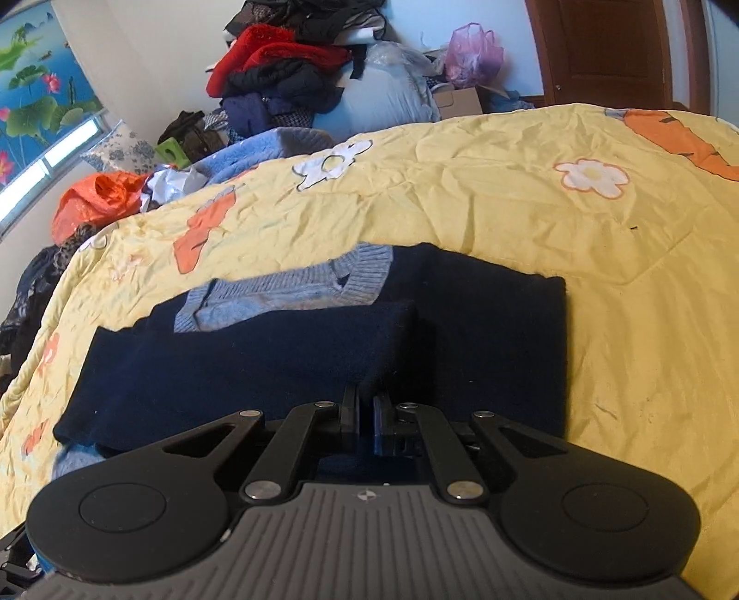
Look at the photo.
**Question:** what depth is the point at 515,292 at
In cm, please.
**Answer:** 17.8cm

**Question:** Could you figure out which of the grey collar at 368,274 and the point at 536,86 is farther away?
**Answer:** the point at 536,86

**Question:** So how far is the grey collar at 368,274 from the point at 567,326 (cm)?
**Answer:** 13.5cm

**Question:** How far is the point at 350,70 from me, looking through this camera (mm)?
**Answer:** 1309mm

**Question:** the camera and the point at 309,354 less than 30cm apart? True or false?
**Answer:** true

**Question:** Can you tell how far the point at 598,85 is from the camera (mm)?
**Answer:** 1305mm

